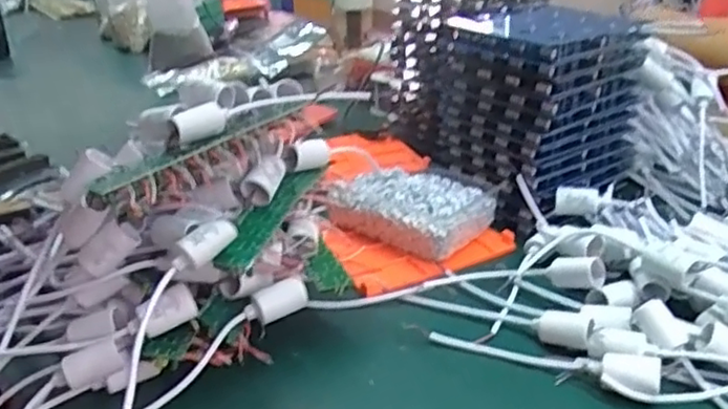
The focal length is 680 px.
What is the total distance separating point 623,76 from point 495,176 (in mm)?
192

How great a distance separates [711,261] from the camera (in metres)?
0.619

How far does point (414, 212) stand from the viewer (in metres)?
0.759

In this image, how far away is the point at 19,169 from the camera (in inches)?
39.68

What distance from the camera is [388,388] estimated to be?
1.824 ft

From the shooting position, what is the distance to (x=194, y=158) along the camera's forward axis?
554 millimetres

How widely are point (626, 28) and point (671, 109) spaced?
154 mm

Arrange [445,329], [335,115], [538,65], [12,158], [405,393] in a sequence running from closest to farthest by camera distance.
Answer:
[405,393]
[445,329]
[538,65]
[12,158]
[335,115]

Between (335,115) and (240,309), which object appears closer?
(240,309)

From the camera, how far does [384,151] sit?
1.037 metres

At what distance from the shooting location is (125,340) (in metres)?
0.546

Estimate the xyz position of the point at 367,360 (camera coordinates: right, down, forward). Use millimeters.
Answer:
(3, 136, 589)

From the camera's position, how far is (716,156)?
0.885 metres

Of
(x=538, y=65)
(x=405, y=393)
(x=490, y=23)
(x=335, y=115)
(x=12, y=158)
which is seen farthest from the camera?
(x=335, y=115)

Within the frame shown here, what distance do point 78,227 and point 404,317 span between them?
0.981ft

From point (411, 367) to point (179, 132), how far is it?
0.283 meters

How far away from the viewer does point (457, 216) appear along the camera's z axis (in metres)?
0.731

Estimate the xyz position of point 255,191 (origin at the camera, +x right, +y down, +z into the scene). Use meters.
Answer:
(-0.097, -0.012, 0.604)

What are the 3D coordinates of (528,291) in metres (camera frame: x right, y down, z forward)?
(0.164, 0.087, 0.676)

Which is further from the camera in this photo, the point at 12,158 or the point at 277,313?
the point at 12,158

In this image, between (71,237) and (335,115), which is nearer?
(71,237)

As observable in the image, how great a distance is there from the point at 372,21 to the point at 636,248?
37.66 inches

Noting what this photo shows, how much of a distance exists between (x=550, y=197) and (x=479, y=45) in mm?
199
